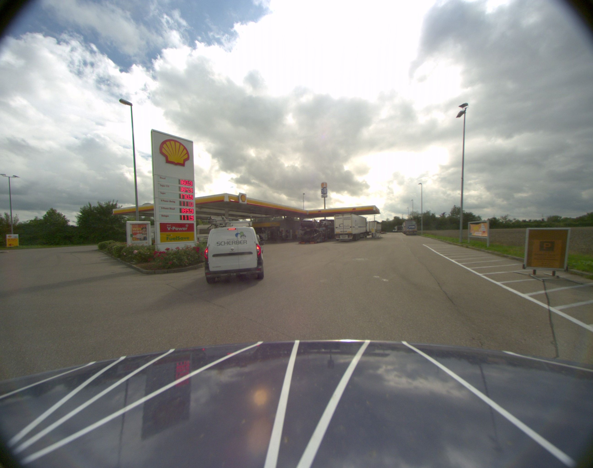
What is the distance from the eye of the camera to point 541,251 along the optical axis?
6.15 m

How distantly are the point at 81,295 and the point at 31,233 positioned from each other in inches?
2184

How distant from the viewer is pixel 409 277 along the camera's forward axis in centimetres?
719

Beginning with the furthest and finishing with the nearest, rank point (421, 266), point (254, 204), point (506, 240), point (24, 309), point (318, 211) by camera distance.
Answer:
point (318, 211), point (254, 204), point (506, 240), point (421, 266), point (24, 309)

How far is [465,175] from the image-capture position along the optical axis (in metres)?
19.0

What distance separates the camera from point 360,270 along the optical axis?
859cm

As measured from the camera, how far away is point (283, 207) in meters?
32.3

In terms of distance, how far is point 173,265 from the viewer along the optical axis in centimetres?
951

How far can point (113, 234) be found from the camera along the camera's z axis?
4733cm

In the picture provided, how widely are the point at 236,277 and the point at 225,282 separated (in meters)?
1.63

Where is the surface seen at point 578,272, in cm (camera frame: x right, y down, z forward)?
(896, 116, 663)

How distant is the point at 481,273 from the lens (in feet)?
24.6

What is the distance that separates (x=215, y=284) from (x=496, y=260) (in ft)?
43.8

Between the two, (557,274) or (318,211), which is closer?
(557,274)

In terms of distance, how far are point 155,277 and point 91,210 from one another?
54214 mm

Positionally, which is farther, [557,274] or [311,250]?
[311,250]

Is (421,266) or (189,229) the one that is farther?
(189,229)

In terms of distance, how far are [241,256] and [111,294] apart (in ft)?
13.4

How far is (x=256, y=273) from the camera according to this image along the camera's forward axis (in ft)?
20.8

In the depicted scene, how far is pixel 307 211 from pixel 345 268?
3194cm

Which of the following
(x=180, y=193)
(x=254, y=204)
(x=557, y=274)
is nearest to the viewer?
(x=557, y=274)

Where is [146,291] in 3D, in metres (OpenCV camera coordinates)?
(-4.80, 1.74, 6.63)

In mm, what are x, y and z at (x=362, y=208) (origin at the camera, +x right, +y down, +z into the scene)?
(11325, -4959, 36615)
